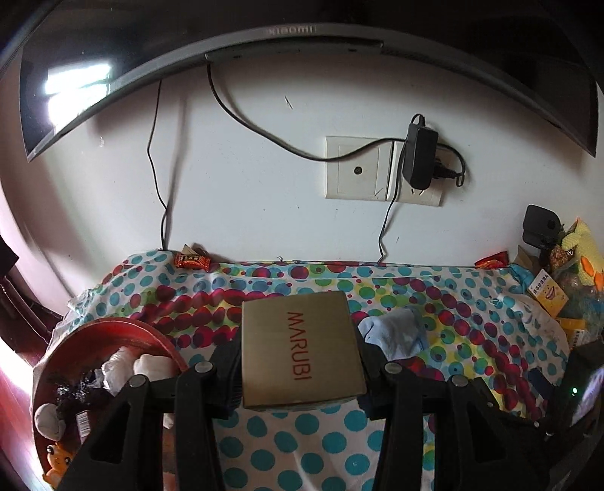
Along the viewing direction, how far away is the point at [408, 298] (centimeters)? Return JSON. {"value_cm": 31.8}
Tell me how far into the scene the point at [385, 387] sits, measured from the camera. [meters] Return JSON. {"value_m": 0.066}
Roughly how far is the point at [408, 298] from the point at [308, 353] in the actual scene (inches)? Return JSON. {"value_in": 11.4}
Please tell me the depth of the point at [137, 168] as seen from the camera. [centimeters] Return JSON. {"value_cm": 29.1}
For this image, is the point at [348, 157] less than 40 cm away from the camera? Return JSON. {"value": true}
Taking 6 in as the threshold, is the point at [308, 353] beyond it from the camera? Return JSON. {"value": false}
